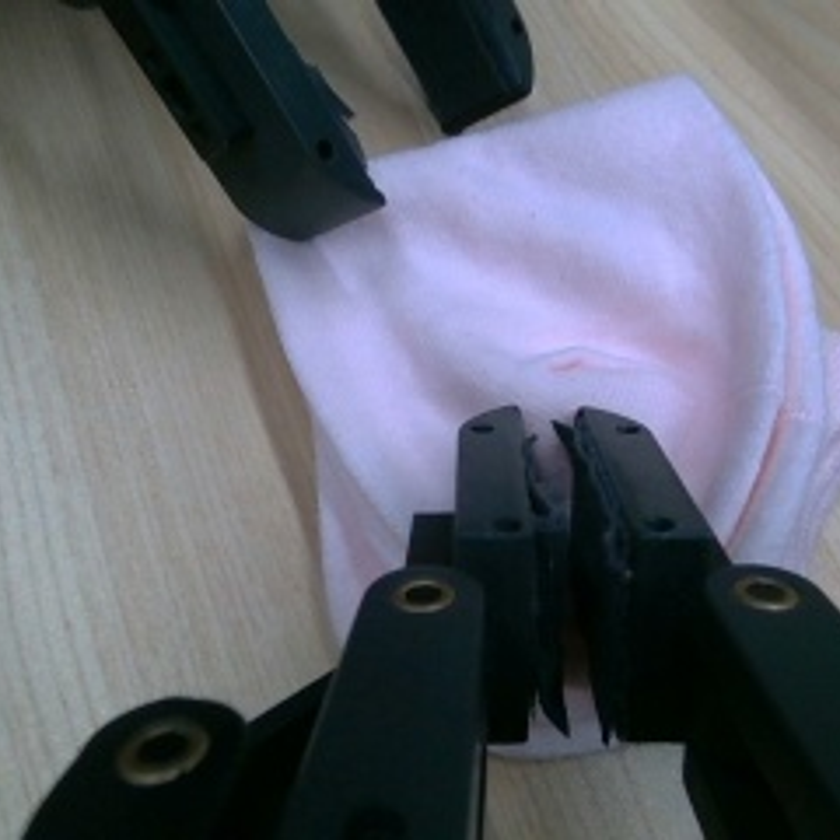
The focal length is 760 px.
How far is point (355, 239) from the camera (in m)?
0.12
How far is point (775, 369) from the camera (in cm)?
9.4
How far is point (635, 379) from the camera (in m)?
0.10
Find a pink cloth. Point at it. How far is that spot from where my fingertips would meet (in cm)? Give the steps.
Where the fingertips would meet: pixel (542, 464), depth ~ 11.2 cm
Pink cloth: pixel (572, 271), depth ~ 10.7 cm
Ahead = object depth - fingertip depth = 10.7 - 11.2 = -0.5 cm
Right of the fingertips ~ 0.4 cm
Down from the fingertips ~ -2.7 cm
Distance = sqrt(ahead**2 + right**2 + down**2) = sqrt((-0.5)**2 + 0.4**2 + (-2.7)**2) = 2.8 cm
